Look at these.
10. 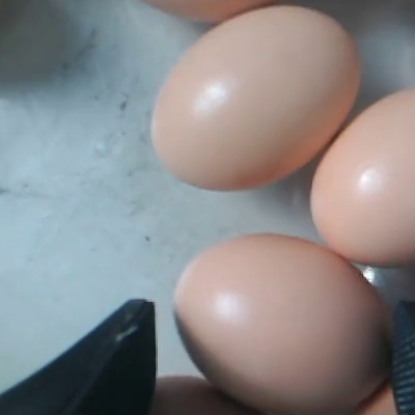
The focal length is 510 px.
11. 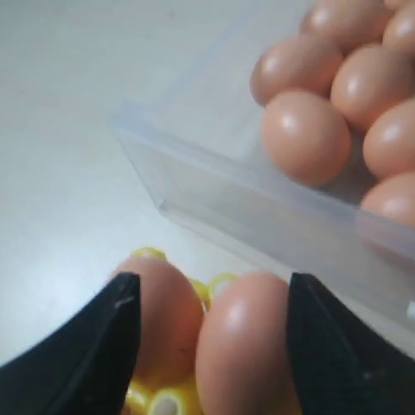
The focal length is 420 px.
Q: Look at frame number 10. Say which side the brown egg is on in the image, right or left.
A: right
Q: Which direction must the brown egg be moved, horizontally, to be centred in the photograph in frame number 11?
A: left
